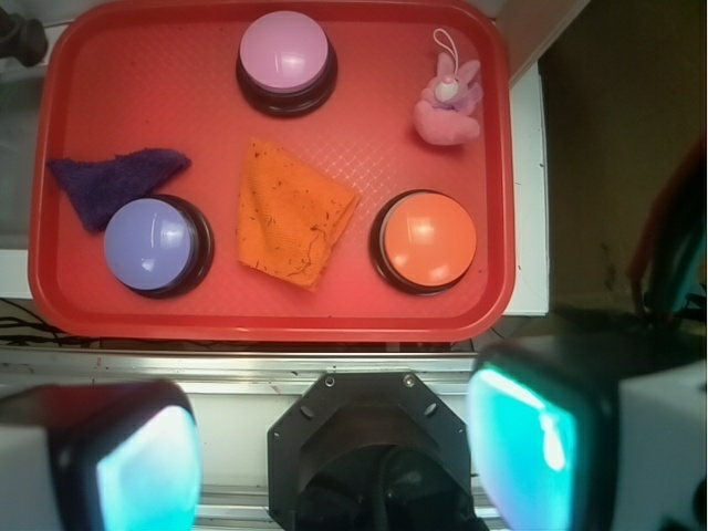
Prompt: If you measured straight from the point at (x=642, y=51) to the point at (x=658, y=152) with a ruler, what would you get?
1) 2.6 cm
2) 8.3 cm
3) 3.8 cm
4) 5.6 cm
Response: 2

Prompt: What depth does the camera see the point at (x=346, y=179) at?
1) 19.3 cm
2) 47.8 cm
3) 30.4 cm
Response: 3

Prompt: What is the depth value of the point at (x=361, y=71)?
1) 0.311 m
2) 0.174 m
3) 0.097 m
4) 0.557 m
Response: 1

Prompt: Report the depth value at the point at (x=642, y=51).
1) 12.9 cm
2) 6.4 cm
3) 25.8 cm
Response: 3

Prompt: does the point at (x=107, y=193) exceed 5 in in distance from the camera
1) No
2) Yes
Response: 2

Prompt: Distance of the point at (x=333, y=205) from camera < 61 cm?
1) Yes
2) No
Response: 1

